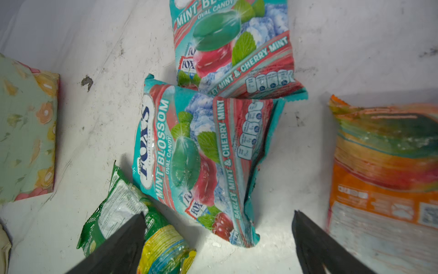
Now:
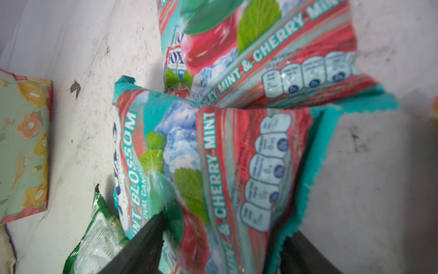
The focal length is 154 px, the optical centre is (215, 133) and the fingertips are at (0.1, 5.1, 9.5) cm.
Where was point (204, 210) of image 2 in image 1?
[216, 154]
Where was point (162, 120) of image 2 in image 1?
[189, 104]
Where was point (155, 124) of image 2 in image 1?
[184, 106]
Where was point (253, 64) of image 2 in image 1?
[240, 73]
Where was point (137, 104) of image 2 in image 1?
[168, 94]
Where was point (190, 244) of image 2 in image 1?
[203, 182]
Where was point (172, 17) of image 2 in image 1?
[186, 36]
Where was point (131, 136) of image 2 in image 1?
[164, 115]
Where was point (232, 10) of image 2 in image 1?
[229, 40]
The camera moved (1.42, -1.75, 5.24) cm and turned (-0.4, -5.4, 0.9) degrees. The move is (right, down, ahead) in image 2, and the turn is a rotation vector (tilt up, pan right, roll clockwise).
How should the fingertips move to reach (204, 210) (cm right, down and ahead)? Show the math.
Match in image 1: (216, 154)
Lens distortion: small
Corrected for the turn = (216, 154) rotated by (0.4, 5.4, -0.9) degrees = (231, 153)
Disparity in y = 153 − 210 = -57 px
Pixels from centre = 153 − 133 = 20 px
Depth = (focal length × move down − pixels from centre × move ahead) / disparity = (154 × (-1.75) − 20 × 5.24) / (-57) = (-269.5 − 104.8) / (-57) = -374.3 / (-57) = 6.6 cm
Right of the camera ≈ -0.5 cm
Down from the camera ≈ 3.1 cm
From the fingertips = (right, down, depth) − fingertips = (-0.5, 3.1, 6.6) − (0.1, 5.1, 9.5) = (-0.6, -2.0, -2.9) cm
Would the fingertips close on that exact spot? no
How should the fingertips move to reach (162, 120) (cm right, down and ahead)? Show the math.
Match in image 1: (189, 104)
Lens distortion: small
Corrected for the turn = (189, 104) rotated by (0.4, 5.4, -0.9) degrees = (203, 104)
Disparity in x = 203 − 162 = 41 px
Pixels from centre = 203 − 215 = -12 px
Depth = (focal length × move right − pixels from centre × move ahead) / disparity = (154 × 1.42 − (-12) × 5.24) / 41 = (218.68 − (-62.88)) / 41 = 281.56 / 41 = 6.9 cm
Right of the camera = (x − centre x) × depth / focal length = (162 − 215) × 6.9 / 154 = -2.4 cm
Down from the camera = (y − centre y) × depth / focal length = (120 − 133) × 6.9 / 154 = -0.6 cm
From the fingertips = (right, down, depth) − fingertips = (-2.4, -0.6, 6.9) − (0.1, 5.1, 9.5) = (-2.5, -5.7, -2.6) cm
Would the fingertips close on that exact spot? no
